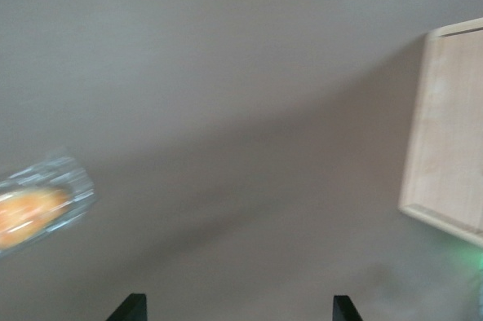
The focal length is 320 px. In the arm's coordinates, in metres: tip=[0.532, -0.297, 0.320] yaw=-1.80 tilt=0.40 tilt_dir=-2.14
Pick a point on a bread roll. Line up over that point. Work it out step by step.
Bread roll: pixel (25, 211)
Where the gripper would land: (165, 158)
Error right in the picture ~ -0.180 m
Error up in the picture ~ -0.052 m
Picture right, in the arm's axes = (cos(yaw), sin(yaw)) = (cos(-1.80), sin(-1.80)) = (-0.227, -0.974)
Picture up, in the arm's axes = (-sin(yaw), cos(yaw)) = (0.974, -0.227)
Move = error right * picture right + error up * picture up = -0.180 * (-0.227, -0.974) + (-0.052) * (0.974, -0.227) = (-0.010, 0.187) m
New position = tip + move = (0.532, -0.297) + (-0.010, 0.187) = (0.522, -0.110) m
Distance to move = sqrt((-0.010)**2 + 0.187**2) = 0.187 m
Already lined up (within 0.02 m)? 0.187 >= 0.02, so no
